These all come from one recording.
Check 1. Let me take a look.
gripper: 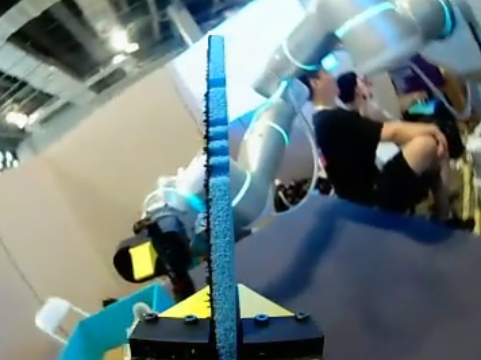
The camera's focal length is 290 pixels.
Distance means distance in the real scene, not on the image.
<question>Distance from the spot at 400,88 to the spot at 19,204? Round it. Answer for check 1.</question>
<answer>approx. 3.7 metres</answer>
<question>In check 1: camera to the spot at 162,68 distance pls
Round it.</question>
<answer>approx. 2.2 metres</answer>
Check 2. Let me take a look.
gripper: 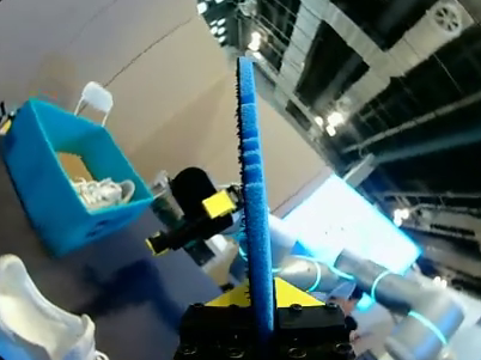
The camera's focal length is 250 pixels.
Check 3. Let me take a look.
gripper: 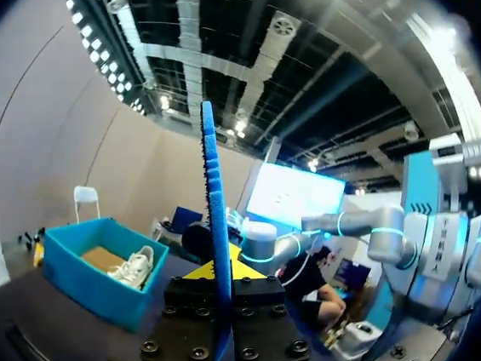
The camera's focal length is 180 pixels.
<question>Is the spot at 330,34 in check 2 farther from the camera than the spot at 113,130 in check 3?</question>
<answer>yes</answer>
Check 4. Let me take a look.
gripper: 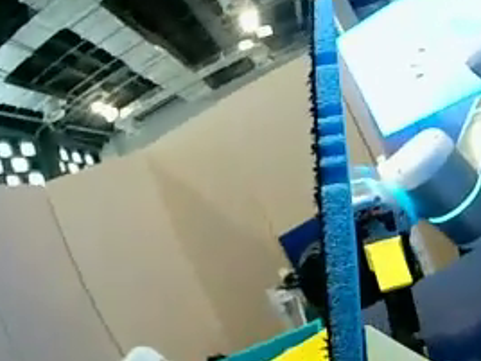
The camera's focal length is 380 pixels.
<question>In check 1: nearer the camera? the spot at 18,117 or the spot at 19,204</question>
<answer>the spot at 19,204</answer>
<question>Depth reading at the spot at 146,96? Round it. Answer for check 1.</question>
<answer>approx. 2.3 metres</answer>
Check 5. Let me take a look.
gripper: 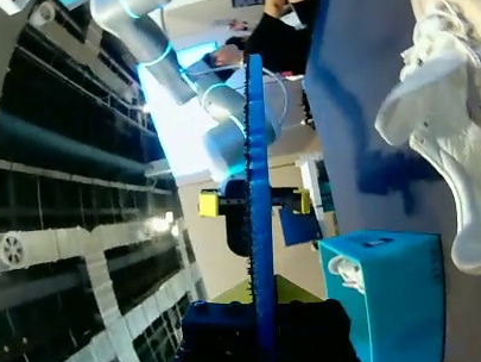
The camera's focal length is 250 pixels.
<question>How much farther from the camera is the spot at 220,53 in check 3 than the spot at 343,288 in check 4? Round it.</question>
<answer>4.2 metres</answer>
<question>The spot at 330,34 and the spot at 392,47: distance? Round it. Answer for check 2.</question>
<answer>approx. 1.6 metres</answer>
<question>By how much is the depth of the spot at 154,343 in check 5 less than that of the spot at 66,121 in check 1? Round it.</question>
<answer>1.4 metres</answer>
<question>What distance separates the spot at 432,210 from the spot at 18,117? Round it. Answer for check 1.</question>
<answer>approx. 8.4 metres</answer>
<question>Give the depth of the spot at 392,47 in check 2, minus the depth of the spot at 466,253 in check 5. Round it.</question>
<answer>3.7 metres</answer>
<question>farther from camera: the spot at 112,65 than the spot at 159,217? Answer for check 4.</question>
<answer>yes</answer>
